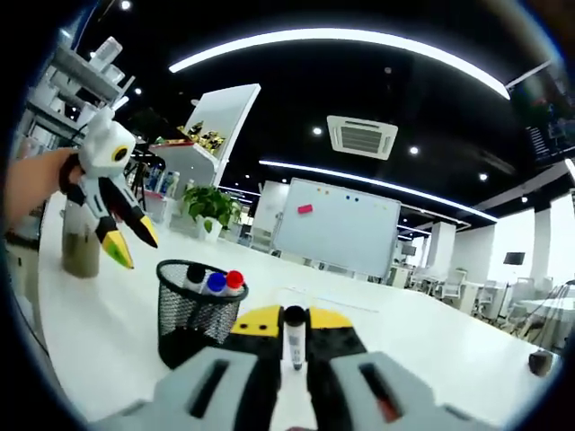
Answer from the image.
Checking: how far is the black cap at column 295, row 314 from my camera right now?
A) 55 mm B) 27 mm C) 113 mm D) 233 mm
C) 113 mm
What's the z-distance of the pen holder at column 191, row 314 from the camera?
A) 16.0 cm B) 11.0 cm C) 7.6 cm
B) 11.0 cm
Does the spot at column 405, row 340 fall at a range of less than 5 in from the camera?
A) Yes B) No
B) No
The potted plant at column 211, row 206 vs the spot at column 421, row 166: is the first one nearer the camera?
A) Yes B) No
A) Yes
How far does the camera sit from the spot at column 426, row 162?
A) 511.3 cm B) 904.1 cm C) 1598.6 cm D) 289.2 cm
D) 289.2 cm
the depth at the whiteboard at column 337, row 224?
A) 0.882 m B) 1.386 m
B) 1.386 m
